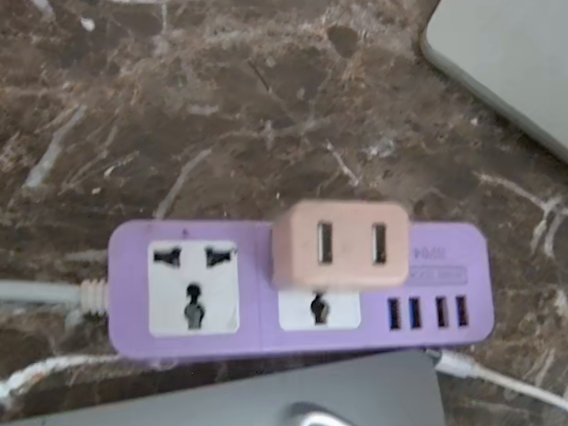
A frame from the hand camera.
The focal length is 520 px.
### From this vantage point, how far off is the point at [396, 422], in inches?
I'd say 8.4 in.

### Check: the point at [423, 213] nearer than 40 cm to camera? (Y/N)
Y

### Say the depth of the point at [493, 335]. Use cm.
Looks like 24.8 cm.

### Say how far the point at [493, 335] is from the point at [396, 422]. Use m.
~0.071 m

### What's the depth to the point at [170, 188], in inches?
Maybe 9.3 in.

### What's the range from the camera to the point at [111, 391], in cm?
Estimated at 20.7 cm.

